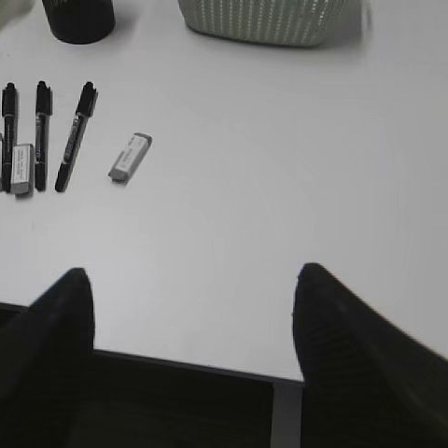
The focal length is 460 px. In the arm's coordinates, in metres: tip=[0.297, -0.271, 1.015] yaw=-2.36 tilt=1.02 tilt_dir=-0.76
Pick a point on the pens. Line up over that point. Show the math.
Pens: at (41, 131)
Going straight down, the gripper lands at: (205, 431)
Gap right in the image ≈ -0.152 m
Gap up in the image ≈ 0.262 m
Image right, in the arm's axes = (cos(yaw), sin(yaw)) = (cos(-2.36), sin(-2.36)) = (-0.710, -0.704)
Image up, in the arm's axes = (-sin(yaw), cos(yaw)) = (0.704, -0.710)
Move = gap right · image right + gap up · image up = -0.152 · (-0.710, -0.704) + 0.262 · (0.704, -0.710) = (0.292, -0.079) m
Target = tip + move = (0.297, -0.271) + (0.292, -0.079) = (0.589, -0.350) m
Distance to move = √(0.292² + (-0.079)²) = 0.302 m
Lined up to begin with (within 0.02 m)? 0.302 ≥ 0.02, so no
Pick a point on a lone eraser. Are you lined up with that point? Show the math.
Lone eraser: at (130, 157)
Going straight down, the gripper lands at: (205, 431)
Gap right in the image ≈ -0.065 m
Gap up in the image ≈ 0.226 m
Image right, in the arm's axes = (cos(yaw), sin(yaw)) = (cos(-2.36), sin(-2.36)) = (-0.710, -0.704)
Image up, in the arm's axes = (-sin(yaw), cos(yaw)) = (0.704, -0.710)
Move = gap right · image right + gap up · image up = -0.065 · (-0.710, -0.704) + 0.226 · (0.704, -0.710) = (0.205, -0.115) m
Target = tip + move = (0.297, -0.271) + (0.205, -0.115) = (0.502, -0.386) m
Distance to move = √(0.205² + (-0.115)²) = 0.235 m
Lined up (within 0.02 m)? 0.235 ≥ 0.02, so no
